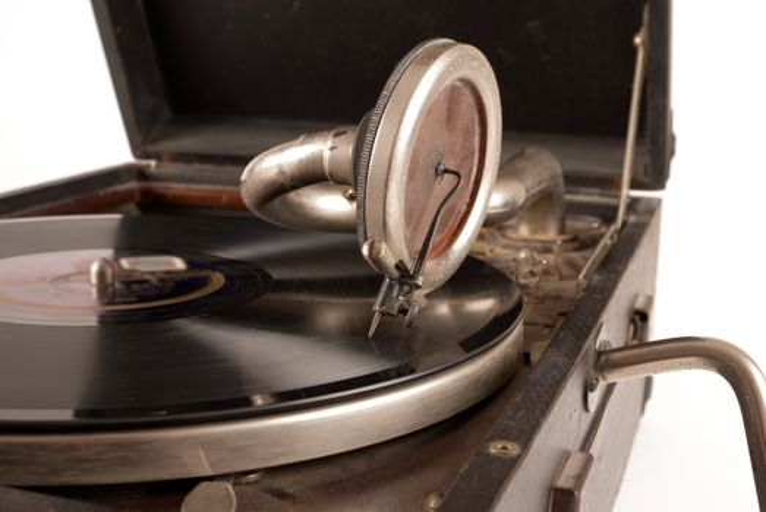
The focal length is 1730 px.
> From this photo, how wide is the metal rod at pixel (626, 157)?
0.5 centimetres
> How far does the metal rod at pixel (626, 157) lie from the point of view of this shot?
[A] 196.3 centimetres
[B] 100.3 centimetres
B
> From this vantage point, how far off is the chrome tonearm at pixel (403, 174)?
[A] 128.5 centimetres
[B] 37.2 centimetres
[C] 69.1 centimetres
C
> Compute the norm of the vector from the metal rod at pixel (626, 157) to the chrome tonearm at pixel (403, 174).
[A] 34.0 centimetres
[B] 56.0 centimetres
A
